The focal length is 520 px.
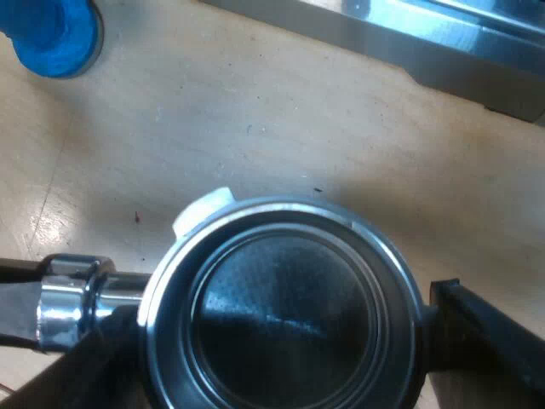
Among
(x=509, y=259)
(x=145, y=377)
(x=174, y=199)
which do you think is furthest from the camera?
(x=174, y=199)

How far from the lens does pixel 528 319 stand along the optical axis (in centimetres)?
25.8

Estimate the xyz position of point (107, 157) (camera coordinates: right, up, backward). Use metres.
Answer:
(-0.097, 0.032, -0.295)

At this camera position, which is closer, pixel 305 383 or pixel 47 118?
pixel 305 383

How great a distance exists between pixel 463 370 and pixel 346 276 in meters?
0.03

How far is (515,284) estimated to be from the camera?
0.850ft

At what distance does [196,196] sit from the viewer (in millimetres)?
286

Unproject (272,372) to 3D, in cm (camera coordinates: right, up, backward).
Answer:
(-0.2, -3.6, -11.9)

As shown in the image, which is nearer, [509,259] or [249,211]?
[249,211]

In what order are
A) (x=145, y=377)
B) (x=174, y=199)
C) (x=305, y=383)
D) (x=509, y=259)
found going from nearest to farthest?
(x=145, y=377)
(x=305, y=383)
(x=509, y=259)
(x=174, y=199)

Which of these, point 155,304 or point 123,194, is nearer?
point 155,304

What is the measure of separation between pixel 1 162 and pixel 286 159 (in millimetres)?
168

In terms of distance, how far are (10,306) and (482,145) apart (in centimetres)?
22.0

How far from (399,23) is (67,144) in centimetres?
19.4

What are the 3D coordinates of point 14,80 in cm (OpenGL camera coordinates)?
(-15.4, 7.8, -30.4)

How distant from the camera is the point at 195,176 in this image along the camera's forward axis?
28.6 cm

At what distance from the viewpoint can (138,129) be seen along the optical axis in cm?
29.2

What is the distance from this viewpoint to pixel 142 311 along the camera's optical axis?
100 mm

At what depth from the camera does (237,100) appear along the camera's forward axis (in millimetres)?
282

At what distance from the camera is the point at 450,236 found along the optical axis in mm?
264

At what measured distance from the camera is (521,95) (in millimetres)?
225

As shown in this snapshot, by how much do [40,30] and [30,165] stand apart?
0.08 m

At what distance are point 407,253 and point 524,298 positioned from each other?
0.06m
